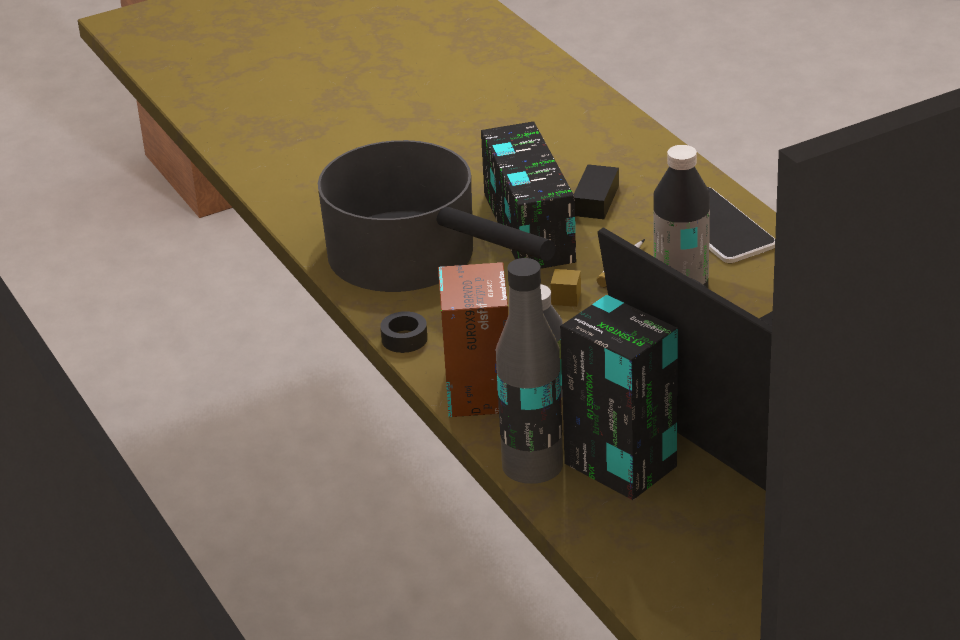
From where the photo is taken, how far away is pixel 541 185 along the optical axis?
231.8 centimetres

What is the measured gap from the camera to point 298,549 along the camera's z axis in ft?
10.978

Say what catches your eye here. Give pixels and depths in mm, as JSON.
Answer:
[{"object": "box", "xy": [472, 335], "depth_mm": 2072}]

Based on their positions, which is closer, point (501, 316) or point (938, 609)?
point (938, 609)

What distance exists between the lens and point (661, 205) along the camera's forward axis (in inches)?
87.33

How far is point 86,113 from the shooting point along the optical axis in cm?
455.2

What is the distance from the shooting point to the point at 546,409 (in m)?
1.990

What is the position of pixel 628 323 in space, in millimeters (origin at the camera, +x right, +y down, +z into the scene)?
(138, 3, 1960)

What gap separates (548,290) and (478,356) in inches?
3.75

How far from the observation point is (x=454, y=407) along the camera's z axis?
212.1cm

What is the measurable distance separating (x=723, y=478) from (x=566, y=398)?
0.564ft

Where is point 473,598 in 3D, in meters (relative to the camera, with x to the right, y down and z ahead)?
(-0.010, 0.427, 3.233)

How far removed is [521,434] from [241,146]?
0.753 meters

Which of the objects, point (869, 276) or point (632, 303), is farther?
point (632, 303)

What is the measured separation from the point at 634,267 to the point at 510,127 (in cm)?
49.2

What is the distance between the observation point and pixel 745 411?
6.422ft

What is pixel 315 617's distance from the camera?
10.548 ft

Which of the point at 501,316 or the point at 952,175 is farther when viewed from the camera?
the point at 501,316
